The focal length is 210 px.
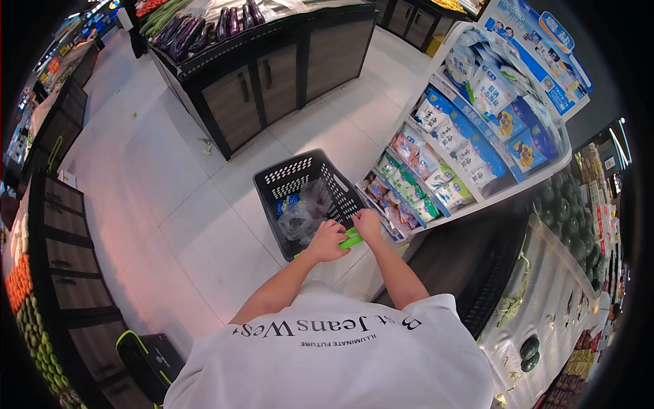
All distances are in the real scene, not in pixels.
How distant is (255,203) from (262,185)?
48.9 centimetres

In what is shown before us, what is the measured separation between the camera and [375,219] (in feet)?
1.78

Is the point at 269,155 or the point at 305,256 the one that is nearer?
the point at 305,256

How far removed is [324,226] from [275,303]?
0.26m

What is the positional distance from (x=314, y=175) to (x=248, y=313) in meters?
1.02

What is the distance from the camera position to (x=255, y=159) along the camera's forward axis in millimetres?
1508

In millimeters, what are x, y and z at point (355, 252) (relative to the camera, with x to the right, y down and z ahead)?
(269, 247, 1402)

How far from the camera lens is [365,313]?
284 mm

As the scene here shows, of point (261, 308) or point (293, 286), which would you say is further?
point (293, 286)

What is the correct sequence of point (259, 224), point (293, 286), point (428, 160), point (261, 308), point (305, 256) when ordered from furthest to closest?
point (259, 224)
point (428, 160)
point (305, 256)
point (293, 286)
point (261, 308)

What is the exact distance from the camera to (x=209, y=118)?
40.87 inches

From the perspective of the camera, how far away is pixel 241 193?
141.7cm

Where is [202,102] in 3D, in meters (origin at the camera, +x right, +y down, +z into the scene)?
(-0.631, -0.630, 0.916)

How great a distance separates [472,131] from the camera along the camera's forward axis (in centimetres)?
54.1

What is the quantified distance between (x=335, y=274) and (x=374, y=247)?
37.46 inches

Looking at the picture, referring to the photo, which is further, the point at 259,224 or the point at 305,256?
the point at 259,224

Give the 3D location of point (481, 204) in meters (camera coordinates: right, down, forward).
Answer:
(0.665, -0.045, 0.651)

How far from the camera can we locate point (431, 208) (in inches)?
40.39

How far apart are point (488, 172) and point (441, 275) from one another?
0.57 metres

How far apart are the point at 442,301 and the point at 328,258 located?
30.0 cm

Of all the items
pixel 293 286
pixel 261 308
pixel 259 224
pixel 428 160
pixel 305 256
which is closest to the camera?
pixel 261 308

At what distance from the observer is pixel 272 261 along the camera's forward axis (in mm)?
1378

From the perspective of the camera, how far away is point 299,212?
1179mm
